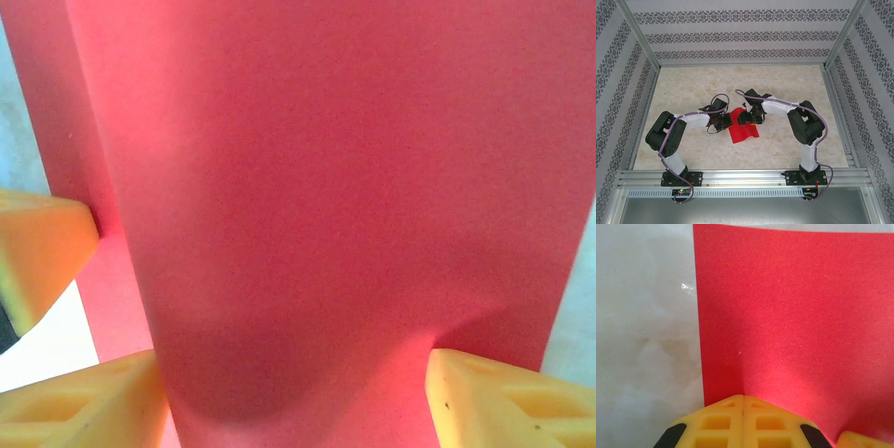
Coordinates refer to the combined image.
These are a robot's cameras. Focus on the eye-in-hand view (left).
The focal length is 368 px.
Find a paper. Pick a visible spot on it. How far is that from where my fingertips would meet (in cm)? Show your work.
Where the fingertips would meet: at (300, 366), depth ≈ 9.3 cm
Paper: at (325, 186), depth ≈ 7.6 cm
Ahead = object depth − fingertip depth = 7.6 − 9.3 = -1.7 cm
Right of the fingertips ≈ 0.5 cm
Down from the fingertips ≈ -4.4 cm
Distance = √(ahead² + right² + down²) = √((-1.7)² + 0.5² + (-4.4)²) = 4.7 cm
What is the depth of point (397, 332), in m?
0.088
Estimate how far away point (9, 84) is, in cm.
11.7
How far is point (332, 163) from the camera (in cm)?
7.5
